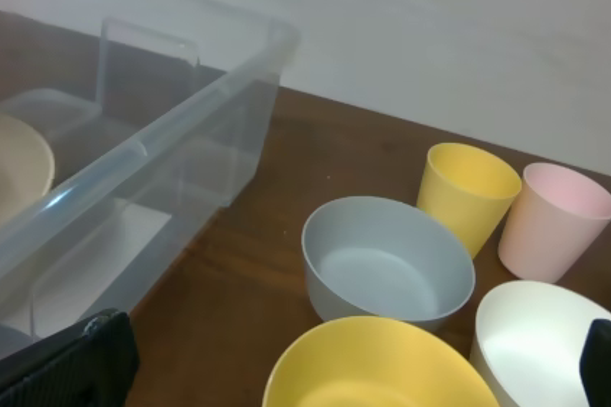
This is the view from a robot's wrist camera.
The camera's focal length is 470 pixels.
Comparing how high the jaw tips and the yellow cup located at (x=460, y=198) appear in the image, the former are lower.
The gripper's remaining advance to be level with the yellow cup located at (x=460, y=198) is 23.3 cm.
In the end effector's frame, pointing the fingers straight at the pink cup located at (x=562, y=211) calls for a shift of 15.3 cm right and 9.0 cm down.
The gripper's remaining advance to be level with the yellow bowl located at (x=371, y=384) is 12.6 cm.
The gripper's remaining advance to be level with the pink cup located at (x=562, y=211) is 23.2 cm.
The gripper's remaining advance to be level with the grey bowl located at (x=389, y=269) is 23.2 cm.
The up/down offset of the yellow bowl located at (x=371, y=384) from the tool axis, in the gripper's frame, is 14.7 cm down.
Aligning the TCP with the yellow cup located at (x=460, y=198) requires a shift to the right.
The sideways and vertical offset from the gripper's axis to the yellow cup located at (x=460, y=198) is 7.7 cm right and 8.0 cm down.
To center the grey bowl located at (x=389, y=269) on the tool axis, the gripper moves 2.8 cm right and 14.1 cm down.
